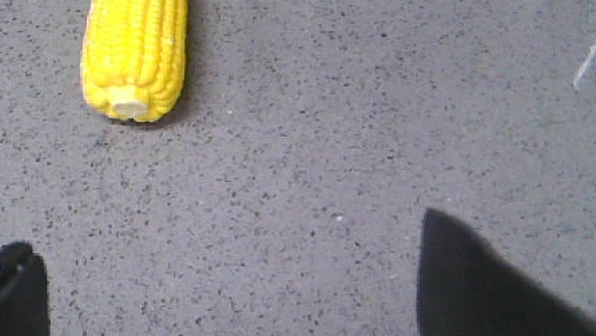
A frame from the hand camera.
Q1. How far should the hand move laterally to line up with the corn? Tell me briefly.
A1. Laterally, the corn lies away from the gripper tips by 1.9 inches left.

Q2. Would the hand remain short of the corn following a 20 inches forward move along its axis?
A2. No

